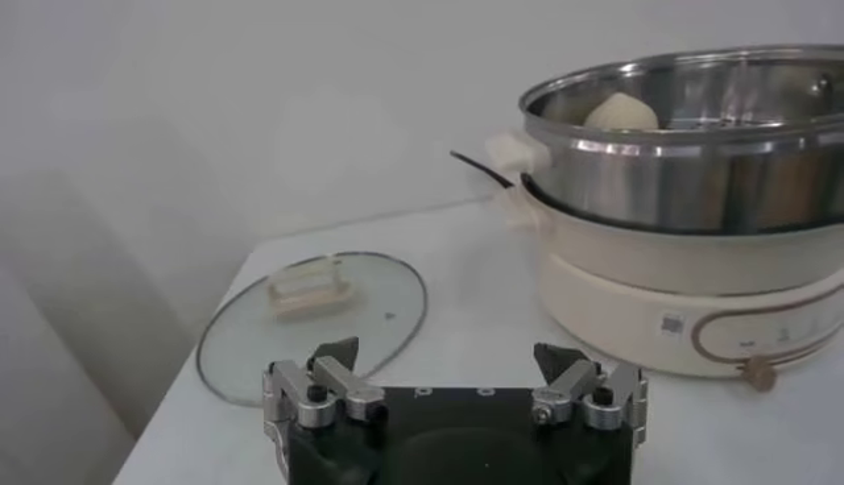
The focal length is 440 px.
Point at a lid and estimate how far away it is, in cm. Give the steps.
Location: (344, 295)
Opposite edges: (197, 356), (426, 294)
Apparent size = √((426 − 197)² + (356 − 294)²) = 237 px
Real size ≈ 27.5 cm
Depth = focal length × real size ÷ apparent size = 440 × 27.5 ÷ 237 = 51.1 cm
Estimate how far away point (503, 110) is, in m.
0.670
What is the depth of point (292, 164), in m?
0.693
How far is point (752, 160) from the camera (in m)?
0.266
